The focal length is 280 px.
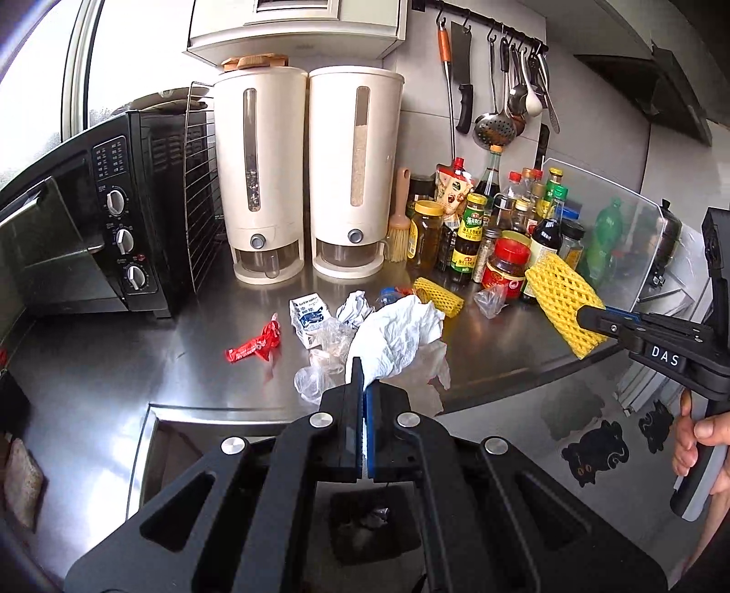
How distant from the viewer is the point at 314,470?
0.206 ft

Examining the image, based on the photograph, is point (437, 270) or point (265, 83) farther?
point (437, 270)

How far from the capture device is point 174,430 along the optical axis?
268 mm

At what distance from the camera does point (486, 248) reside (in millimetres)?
526

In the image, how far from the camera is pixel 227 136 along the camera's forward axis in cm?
35.8

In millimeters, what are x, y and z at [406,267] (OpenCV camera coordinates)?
(90, -56, 605)

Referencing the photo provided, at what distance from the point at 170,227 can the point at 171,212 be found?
0.03 metres

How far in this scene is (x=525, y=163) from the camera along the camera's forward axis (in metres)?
0.65

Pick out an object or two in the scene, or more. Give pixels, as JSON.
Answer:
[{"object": "steel counter", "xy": [114, 373]}]

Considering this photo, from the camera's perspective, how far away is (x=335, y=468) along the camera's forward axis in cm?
6.3

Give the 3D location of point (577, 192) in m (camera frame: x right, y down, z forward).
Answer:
(0.531, -0.254, 0.520)

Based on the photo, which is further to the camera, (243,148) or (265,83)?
(243,148)

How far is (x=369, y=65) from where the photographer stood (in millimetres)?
540

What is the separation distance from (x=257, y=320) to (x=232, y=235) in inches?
6.73

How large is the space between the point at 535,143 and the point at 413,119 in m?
0.39

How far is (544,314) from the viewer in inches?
19.28

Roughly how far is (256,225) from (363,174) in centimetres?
20.1

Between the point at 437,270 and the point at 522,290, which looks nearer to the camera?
the point at 522,290
